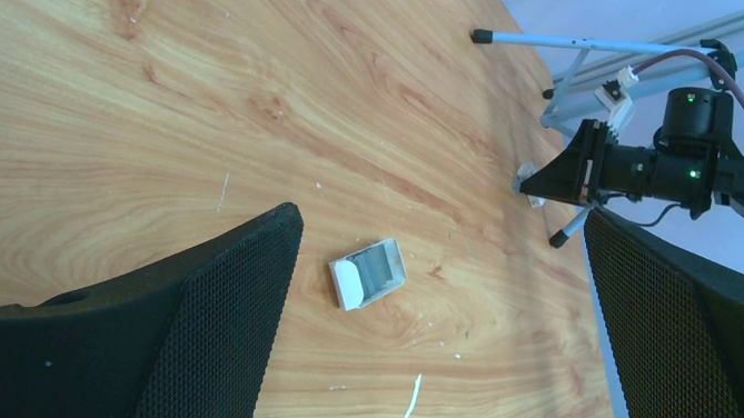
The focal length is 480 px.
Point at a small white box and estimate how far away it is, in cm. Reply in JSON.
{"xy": [367, 272], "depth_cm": 30.8}
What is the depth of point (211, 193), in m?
0.238
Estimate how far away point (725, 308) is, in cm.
7.5
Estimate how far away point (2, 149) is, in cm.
16.9
